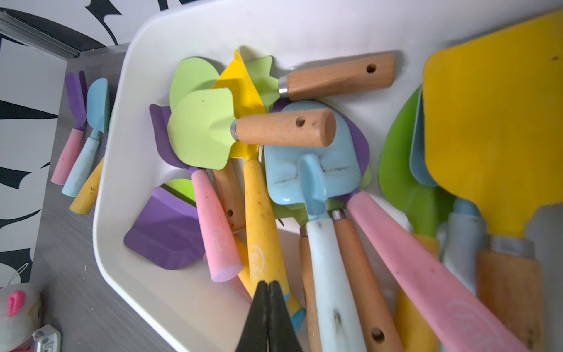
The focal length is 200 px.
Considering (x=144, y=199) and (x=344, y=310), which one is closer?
(x=344, y=310)

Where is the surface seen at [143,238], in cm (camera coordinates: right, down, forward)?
(-14.6, 6.5, 22.6)

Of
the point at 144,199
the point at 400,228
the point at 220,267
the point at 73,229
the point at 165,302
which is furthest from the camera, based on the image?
the point at 73,229

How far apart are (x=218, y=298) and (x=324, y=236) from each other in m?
0.126

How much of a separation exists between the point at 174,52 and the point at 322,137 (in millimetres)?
186

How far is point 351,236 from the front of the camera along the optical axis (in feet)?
0.424

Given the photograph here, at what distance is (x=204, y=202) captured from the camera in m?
0.176

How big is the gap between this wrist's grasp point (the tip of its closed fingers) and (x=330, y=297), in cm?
3.5

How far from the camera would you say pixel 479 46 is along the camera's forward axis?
0.339ft

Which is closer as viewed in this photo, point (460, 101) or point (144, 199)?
point (460, 101)

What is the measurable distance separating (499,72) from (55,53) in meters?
0.759

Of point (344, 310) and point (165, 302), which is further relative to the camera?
point (165, 302)

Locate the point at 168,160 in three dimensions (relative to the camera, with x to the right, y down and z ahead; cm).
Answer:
(-10.8, -1.7, 20.8)

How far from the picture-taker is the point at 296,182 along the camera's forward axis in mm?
131

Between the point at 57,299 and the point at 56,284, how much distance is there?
0.027 metres

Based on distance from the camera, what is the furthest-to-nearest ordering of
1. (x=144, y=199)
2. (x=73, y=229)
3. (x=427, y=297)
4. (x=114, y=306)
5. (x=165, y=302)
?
(x=73, y=229) > (x=114, y=306) > (x=144, y=199) > (x=165, y=302) > (x=427, y=297)

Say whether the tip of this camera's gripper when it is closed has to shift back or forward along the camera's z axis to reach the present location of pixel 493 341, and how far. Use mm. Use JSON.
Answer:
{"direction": "back", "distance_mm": 20}

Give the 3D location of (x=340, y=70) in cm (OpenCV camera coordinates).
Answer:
(5.2, -7.4, 14.6)

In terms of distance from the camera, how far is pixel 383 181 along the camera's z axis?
137 mm

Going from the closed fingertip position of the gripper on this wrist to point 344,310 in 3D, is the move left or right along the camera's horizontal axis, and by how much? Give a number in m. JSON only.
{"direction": "right", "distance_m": 0.038}

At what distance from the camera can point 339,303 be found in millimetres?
104

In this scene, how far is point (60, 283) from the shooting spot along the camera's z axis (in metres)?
0.402

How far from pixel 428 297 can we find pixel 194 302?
17.4 cm

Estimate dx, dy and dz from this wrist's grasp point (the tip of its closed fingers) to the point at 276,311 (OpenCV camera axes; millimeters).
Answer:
(1, -7, -26)

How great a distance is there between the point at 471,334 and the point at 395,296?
55 mm

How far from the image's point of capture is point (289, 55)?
0.553ft

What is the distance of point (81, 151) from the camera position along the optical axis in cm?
34.6
